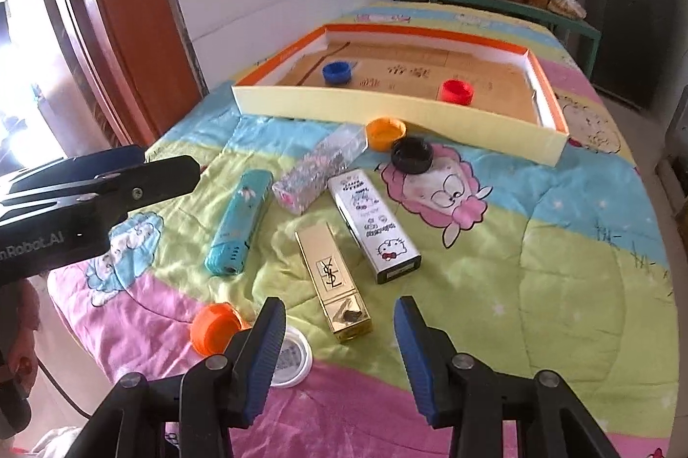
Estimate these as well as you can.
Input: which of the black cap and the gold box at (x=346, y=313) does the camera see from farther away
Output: The black cap
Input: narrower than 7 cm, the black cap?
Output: Yes
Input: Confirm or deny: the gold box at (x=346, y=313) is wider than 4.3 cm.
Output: No
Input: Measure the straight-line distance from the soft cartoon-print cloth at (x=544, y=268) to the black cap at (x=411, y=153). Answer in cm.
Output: 11.9 cm
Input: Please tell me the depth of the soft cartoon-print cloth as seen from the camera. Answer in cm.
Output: 14.6 cm
